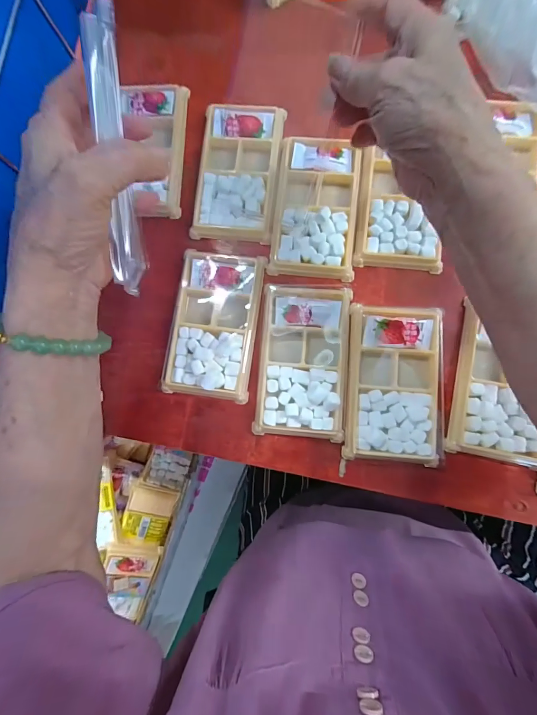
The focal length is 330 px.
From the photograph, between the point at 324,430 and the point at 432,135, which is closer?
the point at 432,135

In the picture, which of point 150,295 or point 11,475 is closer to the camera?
point 11,475

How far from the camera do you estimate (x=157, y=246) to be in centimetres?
32.7

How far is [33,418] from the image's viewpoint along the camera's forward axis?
20.2 centimetres

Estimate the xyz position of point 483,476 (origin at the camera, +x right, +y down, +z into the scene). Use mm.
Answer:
(186, 103, 290)

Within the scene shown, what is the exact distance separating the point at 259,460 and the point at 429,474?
0.490 ft

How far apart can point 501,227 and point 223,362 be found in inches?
8.69

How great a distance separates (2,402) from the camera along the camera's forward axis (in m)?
0.196

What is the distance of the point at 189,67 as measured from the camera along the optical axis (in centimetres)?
36.6

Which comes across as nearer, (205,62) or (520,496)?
(520,496)

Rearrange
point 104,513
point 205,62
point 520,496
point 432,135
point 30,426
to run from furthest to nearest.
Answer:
point 104,513
point 205,62
point 520,496
point 30,426
point 432,135

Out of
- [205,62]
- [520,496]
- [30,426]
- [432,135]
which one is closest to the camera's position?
[432,135]

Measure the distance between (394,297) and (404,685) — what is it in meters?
0.277

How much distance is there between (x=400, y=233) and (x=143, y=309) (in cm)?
24.9

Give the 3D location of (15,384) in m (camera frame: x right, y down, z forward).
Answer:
(-0.146, 0.016, 0.193)

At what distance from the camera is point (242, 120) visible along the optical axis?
0.324m

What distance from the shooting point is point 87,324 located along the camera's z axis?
0.218 m

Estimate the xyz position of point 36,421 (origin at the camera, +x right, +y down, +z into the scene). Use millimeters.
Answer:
(-141, 39, 203)

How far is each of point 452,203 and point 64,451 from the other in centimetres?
28.2

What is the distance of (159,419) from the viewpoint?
12.33 inches

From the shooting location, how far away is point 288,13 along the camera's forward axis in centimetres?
34.6

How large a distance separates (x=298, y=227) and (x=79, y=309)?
202mm

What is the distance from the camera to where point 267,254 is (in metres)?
0.322
